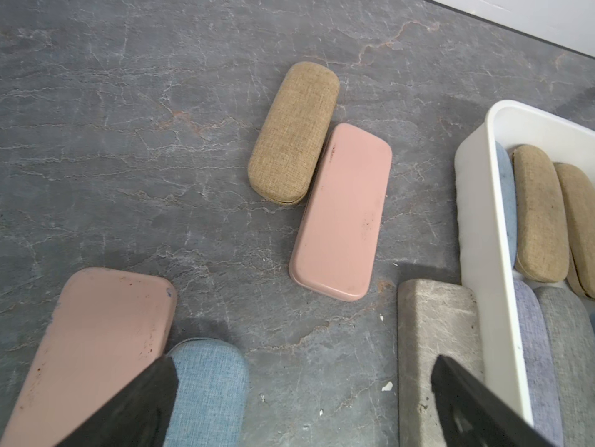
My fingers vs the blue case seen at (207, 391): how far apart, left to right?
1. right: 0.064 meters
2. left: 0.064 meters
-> 2.
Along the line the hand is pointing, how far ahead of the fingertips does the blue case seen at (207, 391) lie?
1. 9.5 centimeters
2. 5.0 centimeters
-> 2.
